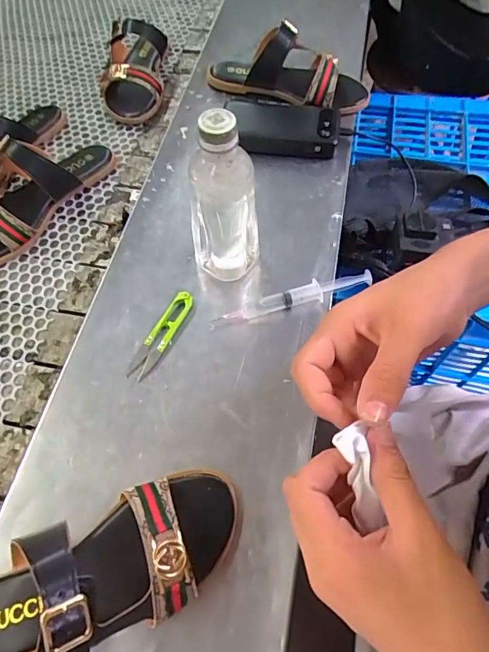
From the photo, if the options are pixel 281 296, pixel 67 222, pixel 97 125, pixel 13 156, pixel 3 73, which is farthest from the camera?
pixel 3 73

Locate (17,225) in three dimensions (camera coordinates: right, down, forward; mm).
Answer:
(-263, -116, 506)

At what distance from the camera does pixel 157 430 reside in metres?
0.392

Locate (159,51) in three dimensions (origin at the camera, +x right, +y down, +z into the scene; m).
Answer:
(-0.130, -0.423, 0.673)

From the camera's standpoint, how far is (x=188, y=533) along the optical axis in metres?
0.344

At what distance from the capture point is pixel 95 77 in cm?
70.4

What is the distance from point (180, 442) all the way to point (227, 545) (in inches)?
3.64

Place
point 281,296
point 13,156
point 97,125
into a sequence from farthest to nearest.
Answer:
point 97,125 → point 13,156 → point 281,296

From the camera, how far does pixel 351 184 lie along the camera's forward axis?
26.08 inches

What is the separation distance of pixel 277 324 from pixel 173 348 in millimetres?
107

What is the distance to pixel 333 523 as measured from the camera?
0.223m

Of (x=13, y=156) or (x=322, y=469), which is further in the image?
(x=13, y=156)

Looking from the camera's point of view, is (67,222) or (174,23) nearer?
(67,222)

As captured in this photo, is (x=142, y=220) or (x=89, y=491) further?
(x=142, y=220)

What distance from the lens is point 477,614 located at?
0.200 metres

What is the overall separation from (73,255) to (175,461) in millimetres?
290

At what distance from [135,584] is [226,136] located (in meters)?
0.359

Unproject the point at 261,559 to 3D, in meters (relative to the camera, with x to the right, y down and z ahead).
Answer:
(0.013, 0.182, 0.341)

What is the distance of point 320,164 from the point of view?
1.807ft

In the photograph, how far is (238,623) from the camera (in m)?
0.321

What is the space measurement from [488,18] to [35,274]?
777 mm

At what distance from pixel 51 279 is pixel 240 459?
30.8 cm

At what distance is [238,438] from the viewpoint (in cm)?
38.6
